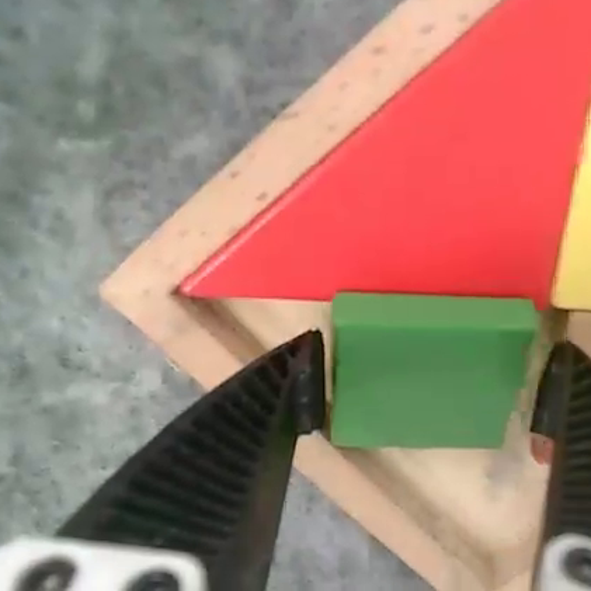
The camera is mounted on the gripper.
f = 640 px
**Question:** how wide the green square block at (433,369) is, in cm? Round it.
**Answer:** 4 centimeters

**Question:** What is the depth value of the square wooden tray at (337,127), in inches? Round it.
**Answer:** 4 inches

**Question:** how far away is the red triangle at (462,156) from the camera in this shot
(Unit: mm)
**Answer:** 108 millimeters

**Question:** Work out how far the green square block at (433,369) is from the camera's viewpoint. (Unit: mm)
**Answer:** 118 millimeters

